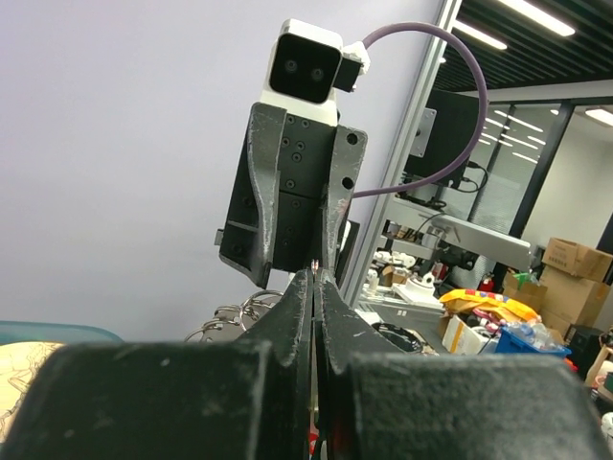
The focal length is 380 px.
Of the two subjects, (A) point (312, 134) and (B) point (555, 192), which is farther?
(B) point (555, 192)

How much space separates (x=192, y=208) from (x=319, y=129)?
0.51 metres

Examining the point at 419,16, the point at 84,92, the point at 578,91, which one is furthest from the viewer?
the point at 578,91

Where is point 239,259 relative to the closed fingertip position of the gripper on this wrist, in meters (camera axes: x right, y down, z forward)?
(-0.044, -0.002, 0.076)

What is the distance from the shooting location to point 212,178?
696 mm

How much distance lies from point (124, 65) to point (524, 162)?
552.6 cm

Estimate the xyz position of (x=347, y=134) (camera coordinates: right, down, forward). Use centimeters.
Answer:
(2.3, -6.1, 23.8)

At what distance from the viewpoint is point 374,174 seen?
79.9 centimetres

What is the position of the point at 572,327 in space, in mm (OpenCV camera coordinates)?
(2643, 979, 3748)

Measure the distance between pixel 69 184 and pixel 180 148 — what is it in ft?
0.64

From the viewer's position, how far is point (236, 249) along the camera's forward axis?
0.23 meters

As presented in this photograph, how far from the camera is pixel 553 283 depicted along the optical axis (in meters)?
4.05

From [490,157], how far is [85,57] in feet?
19.30

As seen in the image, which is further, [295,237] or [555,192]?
[555,192]

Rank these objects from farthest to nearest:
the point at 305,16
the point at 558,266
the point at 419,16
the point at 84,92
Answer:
the point at 558,266, the point at 419,16, the point at 305,16, the point at 84,92

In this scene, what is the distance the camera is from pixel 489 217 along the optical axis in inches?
212.81

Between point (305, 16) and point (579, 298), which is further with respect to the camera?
point (579, 298)

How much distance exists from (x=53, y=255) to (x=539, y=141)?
221.99 inches

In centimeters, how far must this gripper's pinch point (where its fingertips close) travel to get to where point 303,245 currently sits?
9.7

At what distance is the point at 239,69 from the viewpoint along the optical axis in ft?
2.14

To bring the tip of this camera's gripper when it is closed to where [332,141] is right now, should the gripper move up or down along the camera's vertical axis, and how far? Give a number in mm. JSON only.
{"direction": "up", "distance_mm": 77}

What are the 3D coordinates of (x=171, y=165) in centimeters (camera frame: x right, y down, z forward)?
(-25.0, -11.7, 66.8)

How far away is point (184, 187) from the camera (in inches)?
27.02

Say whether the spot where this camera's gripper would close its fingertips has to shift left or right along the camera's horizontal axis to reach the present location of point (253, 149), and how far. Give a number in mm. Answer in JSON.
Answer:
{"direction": "left", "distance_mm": 35}

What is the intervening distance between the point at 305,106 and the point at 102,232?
1.846 ft

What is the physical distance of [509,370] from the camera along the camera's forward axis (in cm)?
3.2

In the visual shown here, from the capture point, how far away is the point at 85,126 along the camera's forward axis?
611mm
